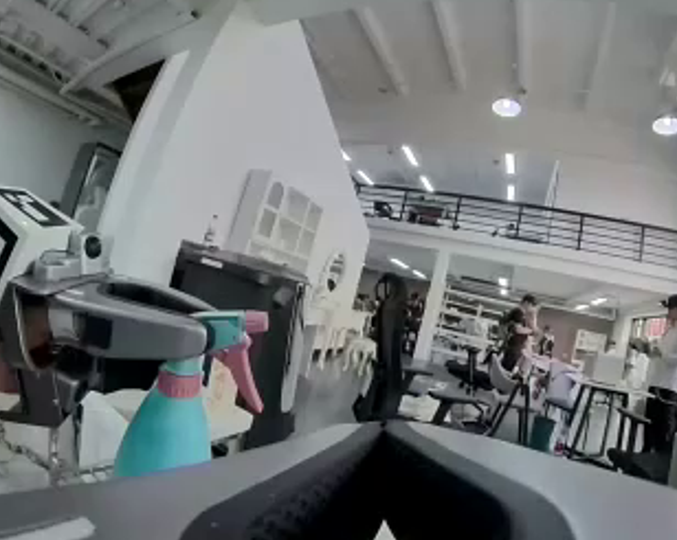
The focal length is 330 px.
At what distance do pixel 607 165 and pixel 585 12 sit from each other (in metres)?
3.290

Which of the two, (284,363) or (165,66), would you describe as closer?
(284,363)

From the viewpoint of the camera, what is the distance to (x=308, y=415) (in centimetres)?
261.9

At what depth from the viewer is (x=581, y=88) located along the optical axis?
16.202 feet

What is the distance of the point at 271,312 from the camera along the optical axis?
1671 mm

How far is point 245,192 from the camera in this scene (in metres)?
3.115

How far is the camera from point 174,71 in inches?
82.85

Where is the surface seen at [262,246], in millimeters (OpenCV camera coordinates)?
(-724, -216, 3166)

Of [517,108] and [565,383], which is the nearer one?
[565,383]

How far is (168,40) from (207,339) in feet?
8.755

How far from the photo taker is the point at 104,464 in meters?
0.691

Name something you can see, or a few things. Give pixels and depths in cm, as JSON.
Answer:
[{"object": "bottle", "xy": [170, 402], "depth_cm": 20.5}]

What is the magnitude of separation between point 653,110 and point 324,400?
25.186ft

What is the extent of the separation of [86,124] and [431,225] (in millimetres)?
6452

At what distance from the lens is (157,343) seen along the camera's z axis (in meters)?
0.194

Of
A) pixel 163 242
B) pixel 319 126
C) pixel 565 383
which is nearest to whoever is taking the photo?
pixel 163 242

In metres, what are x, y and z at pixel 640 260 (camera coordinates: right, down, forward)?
(5.791, -0.137, 4.873)

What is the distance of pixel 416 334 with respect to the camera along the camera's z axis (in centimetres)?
706.6
